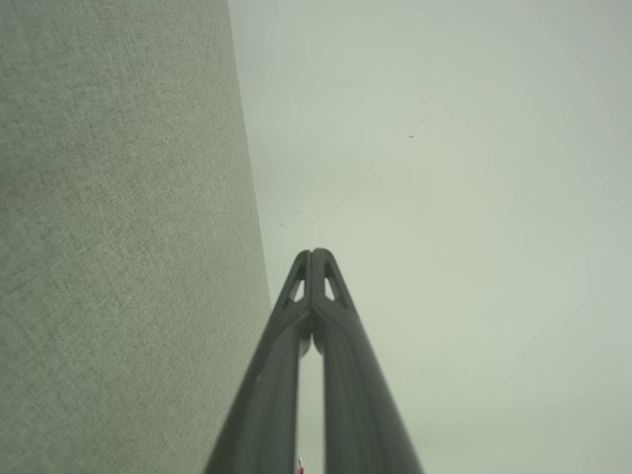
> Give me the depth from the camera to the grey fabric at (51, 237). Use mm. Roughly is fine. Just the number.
139
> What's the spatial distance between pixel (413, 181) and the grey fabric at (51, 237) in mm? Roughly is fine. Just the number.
508
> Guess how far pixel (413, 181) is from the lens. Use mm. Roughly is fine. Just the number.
549
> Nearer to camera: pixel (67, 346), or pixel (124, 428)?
pixel (67, 346)
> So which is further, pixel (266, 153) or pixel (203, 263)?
pixel (266, 153)
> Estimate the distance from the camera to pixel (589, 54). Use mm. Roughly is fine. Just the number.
457
